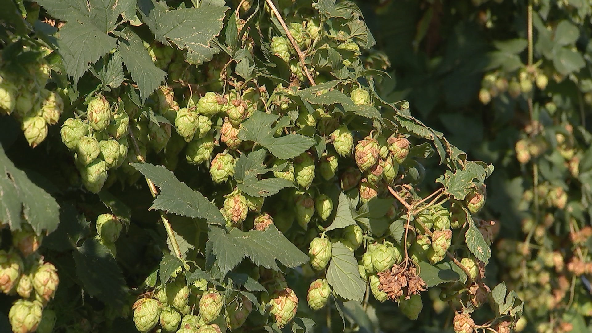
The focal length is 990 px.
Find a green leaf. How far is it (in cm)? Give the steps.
Pixel: (178, 195)
Endpoints: (131, 163), (224, 223)
Size in the image = √((224 - 131)² + (223 - 163)²) = 111 px
Physical size ≈ 9.8 cm
Depth = focal length × physical size / size in the image = 990 × 9.8 / 111 = 87.4 cm
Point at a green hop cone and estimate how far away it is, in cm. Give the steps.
Pixel: (45, 282)
Endpoints: (44, 303), (47, 262)
Size in the image = √((47 - 44)² + (303 - 262)²) = 41 px
Physical size ≈ 3.3 cm
Depth = focal length × physical size / size in the image = 990 × 3.3 / 41 = 79.7 cm
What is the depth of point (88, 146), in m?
0.845
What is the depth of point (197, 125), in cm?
93.9
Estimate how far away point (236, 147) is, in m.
0.966
